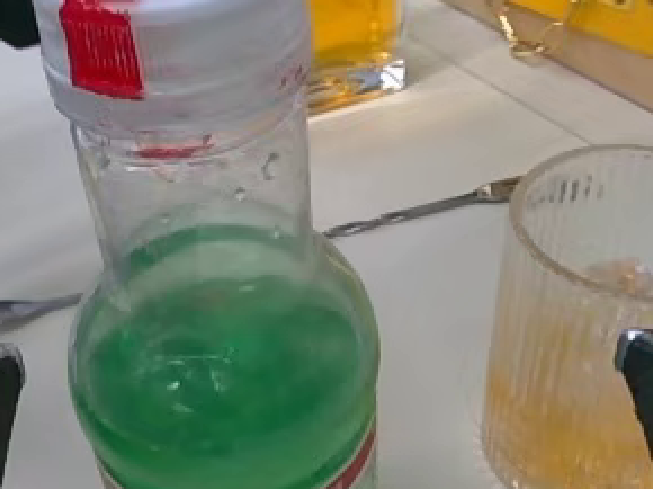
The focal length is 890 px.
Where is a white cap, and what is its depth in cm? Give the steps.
Position in the image: (217, 19)
Edges: (42, 44), (304, 1)
Span in the image = √((304 - 42)² + (44 - 1)²) = 266 px
Actual span ≈ 3.6 cm
Depth = focal length · actual span / span in the image = 890 · 3.6 / 266 = 12.0 cm
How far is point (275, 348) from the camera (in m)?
0.16
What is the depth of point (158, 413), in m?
0.15
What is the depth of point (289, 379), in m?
0.16
